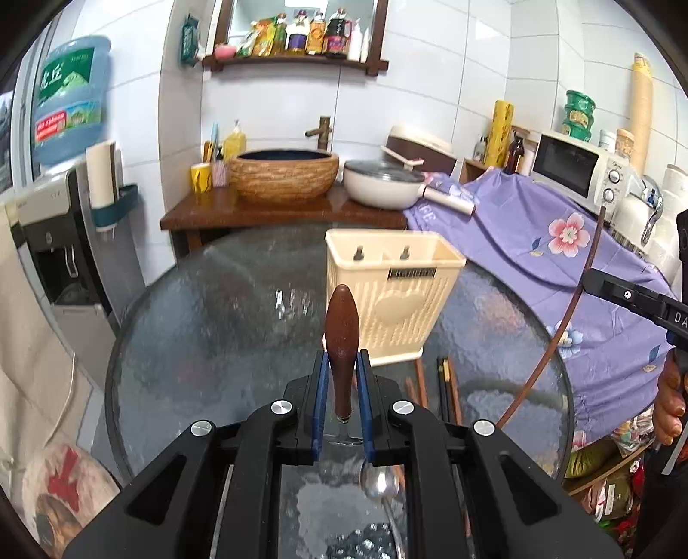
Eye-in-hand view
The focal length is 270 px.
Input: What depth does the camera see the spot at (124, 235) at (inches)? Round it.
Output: 26 inches
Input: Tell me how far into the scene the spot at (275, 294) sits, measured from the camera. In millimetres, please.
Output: 437 millimetres
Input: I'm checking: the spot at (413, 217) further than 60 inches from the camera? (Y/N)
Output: N
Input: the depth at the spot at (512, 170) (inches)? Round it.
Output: 35 inches
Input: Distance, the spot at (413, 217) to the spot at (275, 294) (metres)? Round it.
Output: 0.58 metres
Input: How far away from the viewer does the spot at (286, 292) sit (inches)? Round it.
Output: 18 inches
